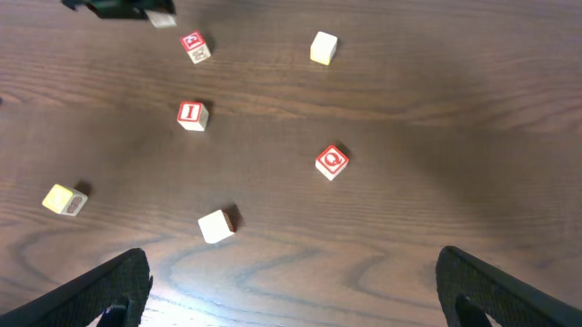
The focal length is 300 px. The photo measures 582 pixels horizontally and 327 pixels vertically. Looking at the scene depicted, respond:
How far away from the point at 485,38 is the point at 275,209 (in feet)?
1.341

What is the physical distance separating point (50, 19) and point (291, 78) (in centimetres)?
43.8

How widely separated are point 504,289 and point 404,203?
0.332 meters

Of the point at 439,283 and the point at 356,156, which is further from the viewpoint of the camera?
the point at 356,156

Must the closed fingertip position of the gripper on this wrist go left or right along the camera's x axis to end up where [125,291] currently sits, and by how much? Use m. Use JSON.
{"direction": "left", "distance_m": 0.045}

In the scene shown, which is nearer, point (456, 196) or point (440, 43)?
point (456, 196)

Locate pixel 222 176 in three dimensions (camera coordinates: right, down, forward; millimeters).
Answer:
(-90, 20, 406)

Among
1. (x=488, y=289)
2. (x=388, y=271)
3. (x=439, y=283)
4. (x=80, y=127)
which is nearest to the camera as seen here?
(x=488, y=289)

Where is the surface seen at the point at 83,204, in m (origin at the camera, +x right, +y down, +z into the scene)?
(-0.284, 0.059, 0.405)

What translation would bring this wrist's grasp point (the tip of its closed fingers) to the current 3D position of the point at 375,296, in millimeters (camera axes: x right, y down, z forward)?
(104, 126, 257)

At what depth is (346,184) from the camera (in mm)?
393

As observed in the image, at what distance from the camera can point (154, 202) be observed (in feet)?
1.317

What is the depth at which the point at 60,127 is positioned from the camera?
0.443m

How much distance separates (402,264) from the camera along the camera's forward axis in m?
0.360

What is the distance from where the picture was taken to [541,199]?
37.3 centimetres

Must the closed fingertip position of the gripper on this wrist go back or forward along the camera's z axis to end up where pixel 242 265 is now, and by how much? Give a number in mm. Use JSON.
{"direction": "forward", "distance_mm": 276}

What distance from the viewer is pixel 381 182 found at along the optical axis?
15.41 inches

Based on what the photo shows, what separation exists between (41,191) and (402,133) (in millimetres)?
515

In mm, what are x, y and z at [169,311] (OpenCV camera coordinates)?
(-146, 183, 360)

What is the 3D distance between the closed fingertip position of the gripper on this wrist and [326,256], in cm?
29.0

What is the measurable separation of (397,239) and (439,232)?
2.11 inches

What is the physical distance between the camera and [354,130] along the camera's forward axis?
415 mm

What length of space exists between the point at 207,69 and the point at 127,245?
27.8cm

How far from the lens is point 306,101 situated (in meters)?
0.432

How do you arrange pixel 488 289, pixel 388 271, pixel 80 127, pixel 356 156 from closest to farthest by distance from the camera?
pixel 488 289 < pixel 388 271 < pixel 356 156 < pixel 80 127

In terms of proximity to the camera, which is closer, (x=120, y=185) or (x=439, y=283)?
(x=439, y=283)

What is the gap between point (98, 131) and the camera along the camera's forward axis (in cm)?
43.7
